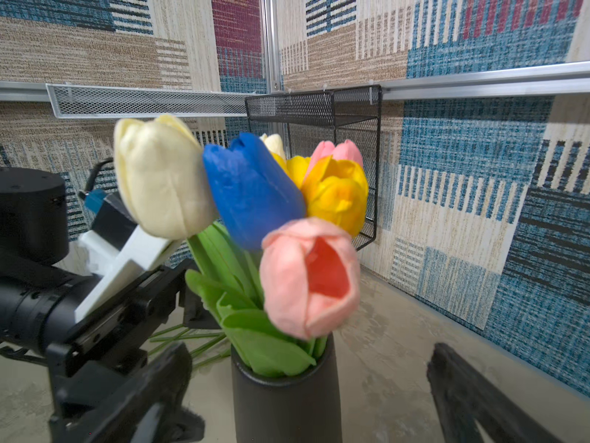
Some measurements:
sensor-to-spot at 475,258 distance - 427 mm.
distant one of the spot at 78,223, the vase @ 284,406 - The spot at 78,223.
nearer to lens (the spot at 207,115 / the spot at 104,254) - The spot at 104,254.
